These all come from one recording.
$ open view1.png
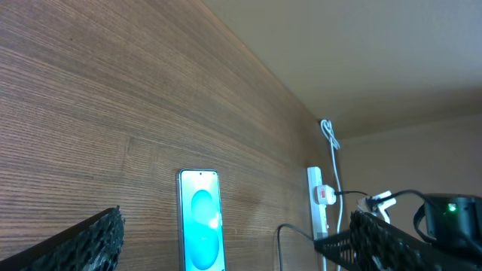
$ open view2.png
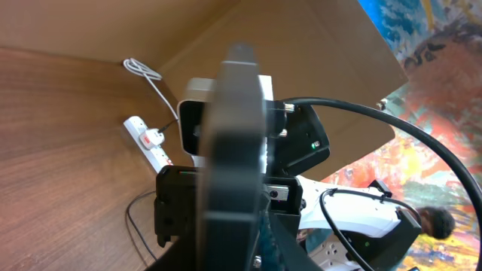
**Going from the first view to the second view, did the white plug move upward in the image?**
yes

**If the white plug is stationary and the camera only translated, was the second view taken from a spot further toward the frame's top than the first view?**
no

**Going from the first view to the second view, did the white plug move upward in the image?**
yes

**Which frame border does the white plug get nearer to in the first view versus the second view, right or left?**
right

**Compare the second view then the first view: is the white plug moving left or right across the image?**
right

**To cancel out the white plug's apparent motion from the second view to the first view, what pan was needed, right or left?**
right

